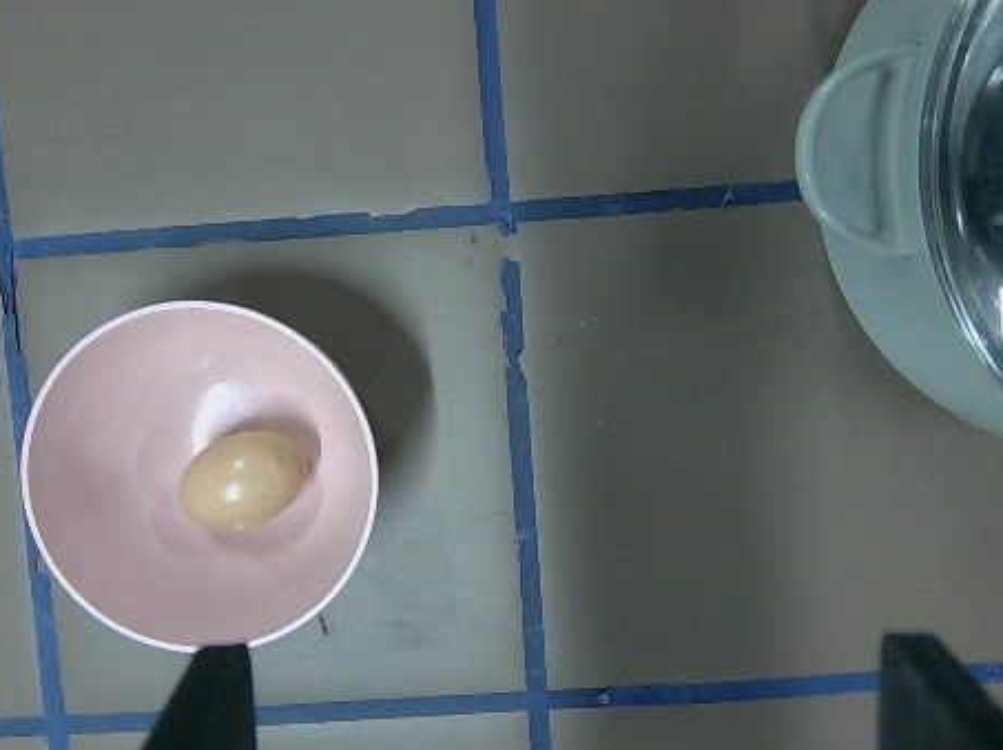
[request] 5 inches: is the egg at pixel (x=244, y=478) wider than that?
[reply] No
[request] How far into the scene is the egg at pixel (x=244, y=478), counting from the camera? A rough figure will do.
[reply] 18 inches
